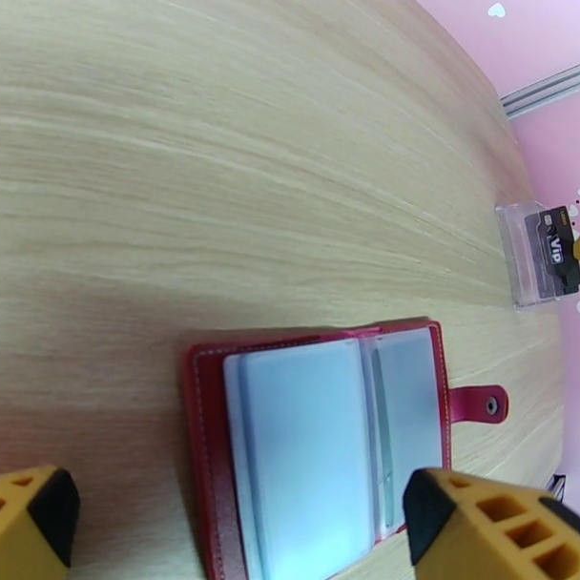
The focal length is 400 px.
> If the camera pans left, will the dark credit card at pixel (548, 228) drift toward the middle of the frame?
no
> After giving the photo a quarter turn to the right, is the gripper below or above the dark credit card at pixel (548, 228)?
above
